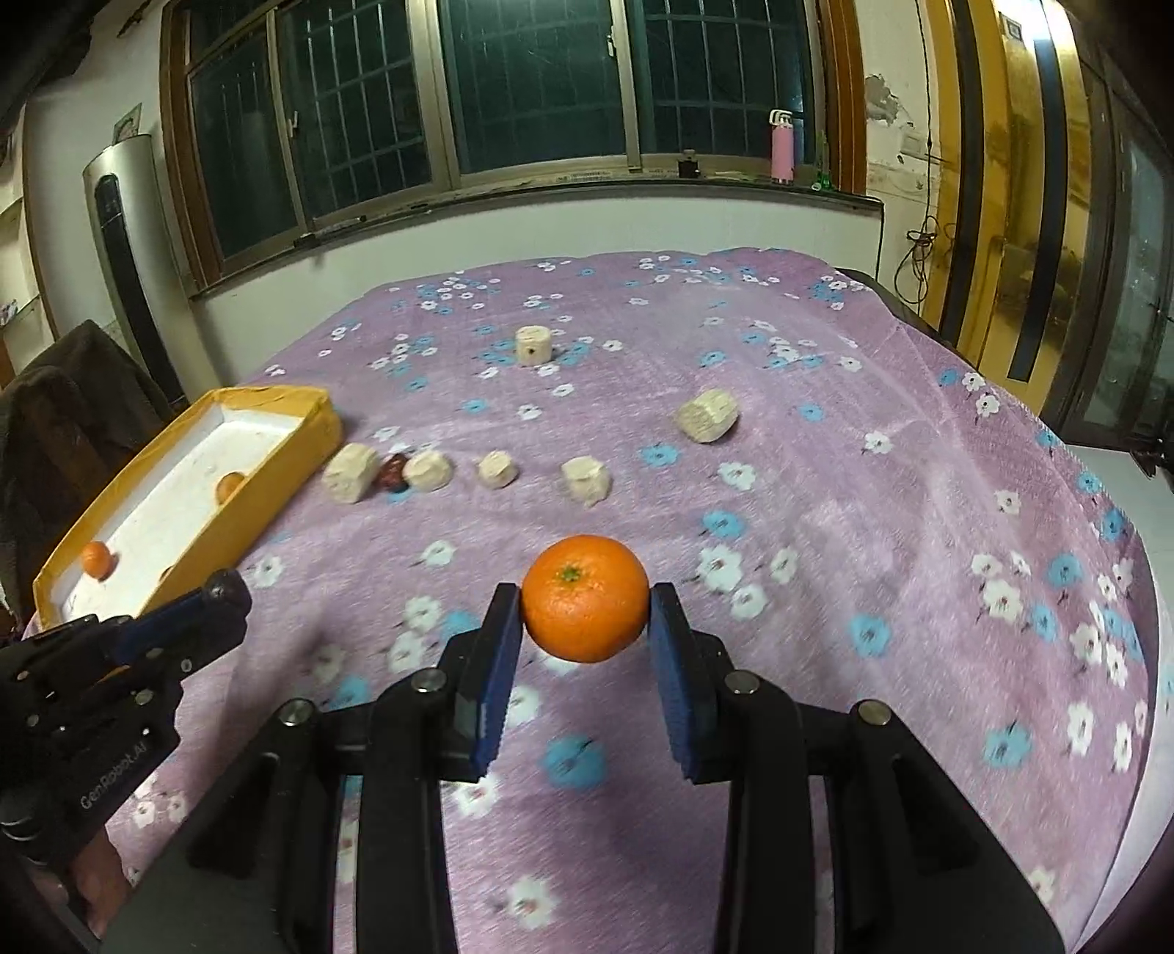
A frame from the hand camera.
For a viewer looking at a mirror reflection of this photo, which item sits on the left-hand side, the pink bottle located at <784, 130> or the orange located at <585, 594>?
[a] the orange [b] the pink bottle
[b] the pink bottle
If the screen darkens row by row starting at the bottom, which of the orange located at <585, 594> or the pink bottle located at <784, 130> goes dark first?
[a] the orange [b] the pink bottle
[a] the orange
Tap the pink bottle located at <784, 130> on its side farthest from the orange located at <585, 594>. Does it scoot right or left as the camera sees it?
[a] left [b] right
[a] left
Of the statements the pink bottle located at <784, 130> is nearer or the orange located at <585, 594> is nearer, regarding closeness to the lens, which one holds?
[a] the orange is nearer [b] the pink bottle is nearer
[a] the orange is nearer
